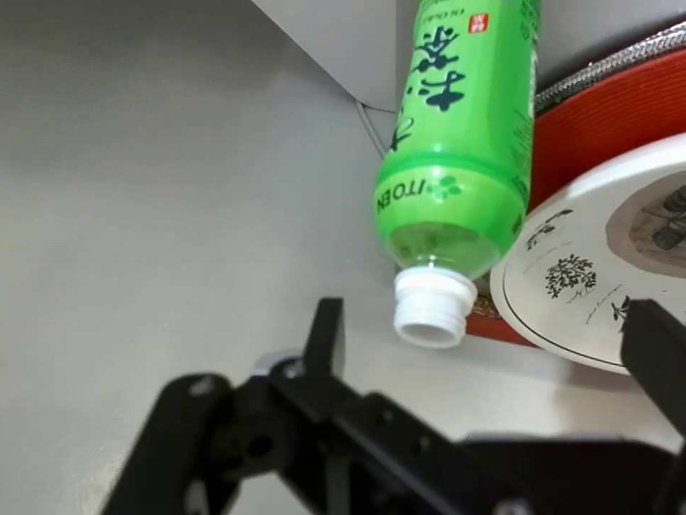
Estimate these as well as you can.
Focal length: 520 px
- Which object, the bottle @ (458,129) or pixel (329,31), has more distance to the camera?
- Pixel (329,31).
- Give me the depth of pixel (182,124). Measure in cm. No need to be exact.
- Approximately 81 cm.
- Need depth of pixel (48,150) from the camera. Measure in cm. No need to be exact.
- Approximately 80 cm.
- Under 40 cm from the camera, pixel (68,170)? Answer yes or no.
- No.
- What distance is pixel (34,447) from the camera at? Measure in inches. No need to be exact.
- Approximately 26 in.
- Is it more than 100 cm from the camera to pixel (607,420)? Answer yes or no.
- No.
